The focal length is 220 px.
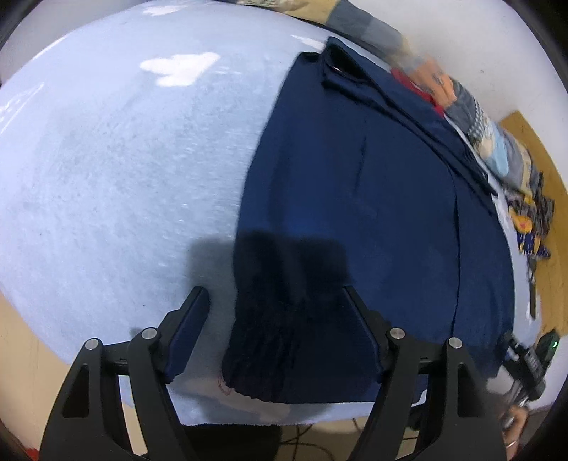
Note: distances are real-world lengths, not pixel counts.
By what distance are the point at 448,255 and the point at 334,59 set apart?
0.917 ft

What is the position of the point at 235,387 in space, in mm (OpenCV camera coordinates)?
(-21, 85, 96)

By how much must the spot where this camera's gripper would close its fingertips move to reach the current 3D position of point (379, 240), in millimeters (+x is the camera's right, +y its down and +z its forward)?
(78, -29, 18)

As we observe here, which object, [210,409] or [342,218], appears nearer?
[210,409]

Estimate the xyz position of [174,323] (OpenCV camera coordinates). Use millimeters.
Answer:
(-40, 37, 75)

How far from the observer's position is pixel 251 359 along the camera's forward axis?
0.102 m

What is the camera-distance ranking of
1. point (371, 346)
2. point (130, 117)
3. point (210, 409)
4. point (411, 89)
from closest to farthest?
point (371, 346) → point (210, 409) → point (130, 117) → point (411, 89)

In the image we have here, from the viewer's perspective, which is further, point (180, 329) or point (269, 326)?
point (269, 326)

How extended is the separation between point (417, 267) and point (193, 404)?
18.8 centimetres

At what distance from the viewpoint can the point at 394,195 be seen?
0.556 feet

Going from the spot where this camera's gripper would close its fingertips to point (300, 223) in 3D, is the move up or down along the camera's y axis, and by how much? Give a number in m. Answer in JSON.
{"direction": "up", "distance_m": 0.040}

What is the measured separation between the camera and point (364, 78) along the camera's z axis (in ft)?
0.742

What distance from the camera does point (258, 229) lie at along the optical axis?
5.13 inches

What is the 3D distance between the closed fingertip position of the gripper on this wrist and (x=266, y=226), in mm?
39

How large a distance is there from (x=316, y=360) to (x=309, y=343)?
0.012m

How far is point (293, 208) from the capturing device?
141 millimetres

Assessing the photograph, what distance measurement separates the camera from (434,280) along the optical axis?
15.1 centimetres

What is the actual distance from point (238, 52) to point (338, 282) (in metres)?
0.290

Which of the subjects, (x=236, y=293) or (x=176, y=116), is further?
(x=176, y=116)

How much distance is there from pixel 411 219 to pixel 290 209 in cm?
11.4

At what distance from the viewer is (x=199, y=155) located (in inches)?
5.38

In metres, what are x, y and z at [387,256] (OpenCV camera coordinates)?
(0.084, 0.018, 0.146)

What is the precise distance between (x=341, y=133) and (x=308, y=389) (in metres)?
0.204

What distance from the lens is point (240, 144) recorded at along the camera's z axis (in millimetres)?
149

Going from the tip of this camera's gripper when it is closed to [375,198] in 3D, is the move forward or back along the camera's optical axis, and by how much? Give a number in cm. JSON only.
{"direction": "forward", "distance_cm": 3.1}

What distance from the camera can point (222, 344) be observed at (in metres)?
0.105

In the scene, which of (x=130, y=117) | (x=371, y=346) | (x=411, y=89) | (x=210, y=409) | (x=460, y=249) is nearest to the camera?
(x=371, y=346)
